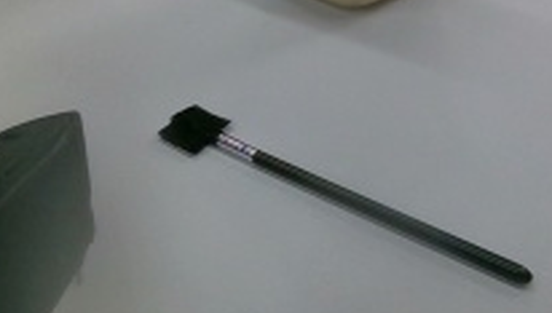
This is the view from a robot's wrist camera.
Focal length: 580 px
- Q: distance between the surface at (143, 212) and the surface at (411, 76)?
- 15 cm
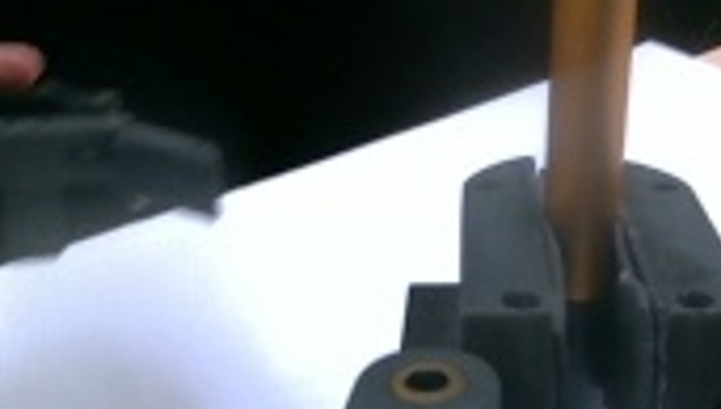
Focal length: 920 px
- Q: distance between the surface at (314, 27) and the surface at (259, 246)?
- 48 cm
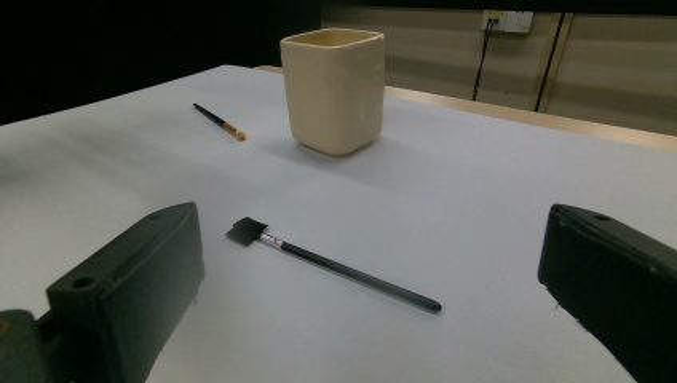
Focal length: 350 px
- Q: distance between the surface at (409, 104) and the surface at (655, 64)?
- 119 cm
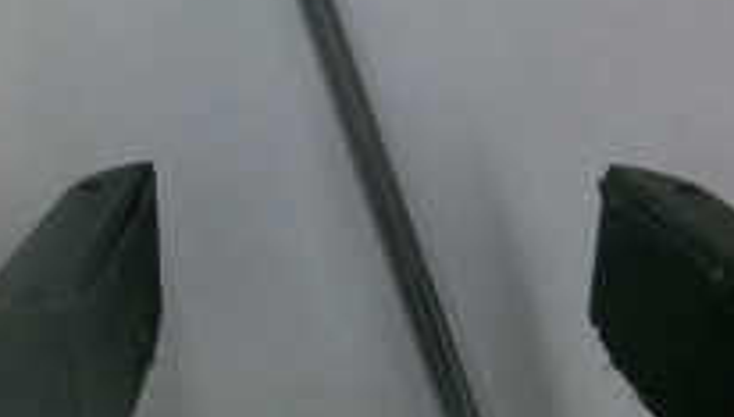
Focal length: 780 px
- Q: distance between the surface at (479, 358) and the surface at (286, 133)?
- 6 cm
